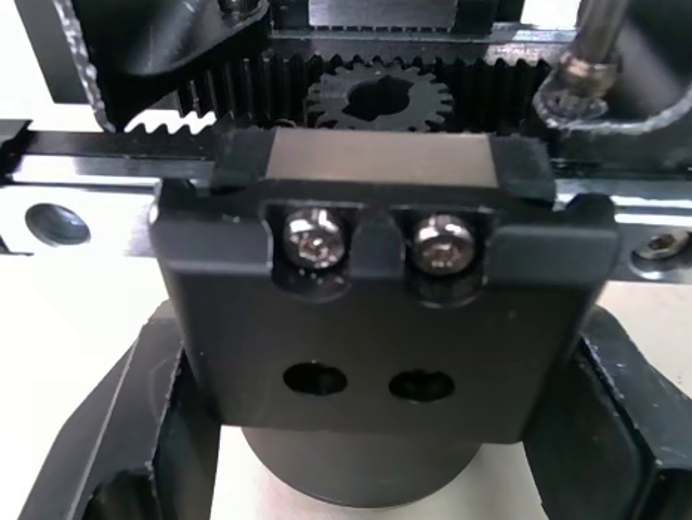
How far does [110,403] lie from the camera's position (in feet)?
0.21

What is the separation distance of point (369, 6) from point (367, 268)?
37mm

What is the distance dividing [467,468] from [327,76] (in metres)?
0.07

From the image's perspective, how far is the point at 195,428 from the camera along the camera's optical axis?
0.228ft

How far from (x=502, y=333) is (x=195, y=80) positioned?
4.7 centimetres

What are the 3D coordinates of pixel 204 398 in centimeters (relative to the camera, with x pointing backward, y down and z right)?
(-7.0, 1.7, -1.7)

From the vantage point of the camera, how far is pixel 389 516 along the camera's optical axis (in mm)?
101

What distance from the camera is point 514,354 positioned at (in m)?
0.06

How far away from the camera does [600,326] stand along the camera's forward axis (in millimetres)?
73

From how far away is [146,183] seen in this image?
61 mm

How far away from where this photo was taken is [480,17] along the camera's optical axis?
0.240ft

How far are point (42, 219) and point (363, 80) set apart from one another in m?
0.04

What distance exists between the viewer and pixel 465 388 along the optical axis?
0.07m

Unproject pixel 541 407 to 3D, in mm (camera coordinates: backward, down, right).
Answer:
(-70, 18, 23)

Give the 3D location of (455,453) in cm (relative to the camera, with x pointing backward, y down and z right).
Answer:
(-9.7, 3.2, 1.8)

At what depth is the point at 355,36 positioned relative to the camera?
0.07m

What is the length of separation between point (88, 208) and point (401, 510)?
0.241 feet
